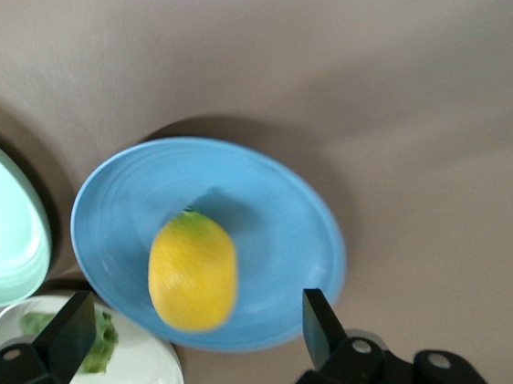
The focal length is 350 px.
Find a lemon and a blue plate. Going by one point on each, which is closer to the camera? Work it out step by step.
Lemon: at (191, 271), depth ≈ 23.4 cm
Blue plate: at (276, 220), depth ≈ 25.8 cm
Depths: 23.4 < 25.8
Answer: lemon
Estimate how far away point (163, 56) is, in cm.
23.0
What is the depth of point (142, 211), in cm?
28.0
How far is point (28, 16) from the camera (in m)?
0.234
